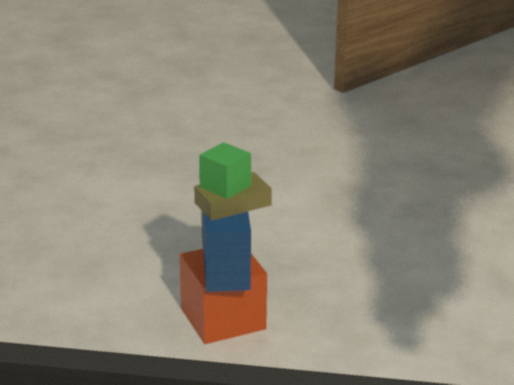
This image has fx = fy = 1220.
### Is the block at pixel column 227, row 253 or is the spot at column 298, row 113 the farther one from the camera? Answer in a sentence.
When the block at pixel column 227, row 253 and the spot at column 298, row 113 are compared by camera distance, the farther is the spot at column 298, row 113.

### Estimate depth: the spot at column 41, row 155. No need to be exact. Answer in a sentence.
Along the camera's viewing axis, the spot at column 41, row 155 is 1.14 metres out.

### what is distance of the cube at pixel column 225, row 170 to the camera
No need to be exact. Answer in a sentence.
Measured from the camera, the cube at pixel column 225, row 170 is 0.84 metres away.

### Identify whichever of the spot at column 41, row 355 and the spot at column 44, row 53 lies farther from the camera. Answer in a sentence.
Measured from the camera, the farther of the spot at column 41, row 355 and the spot at column 44, row 53 is the spot at column 44, row 53.

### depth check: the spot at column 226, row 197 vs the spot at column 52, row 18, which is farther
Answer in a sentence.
Of the spot at column 226, row 197 and the spot at column 52, row 18, the one with the larger depth is the spot at column 52, row 18.

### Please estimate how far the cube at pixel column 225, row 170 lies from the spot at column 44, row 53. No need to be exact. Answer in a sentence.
As the crow flies, the cube at pixel column 225, row 170 to the spot at column 44, row 53 is 0.57 metres.

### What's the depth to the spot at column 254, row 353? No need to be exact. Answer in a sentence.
From the viewpoint of this photo, the spot at column 254, row 353 is 0.88 metres away.

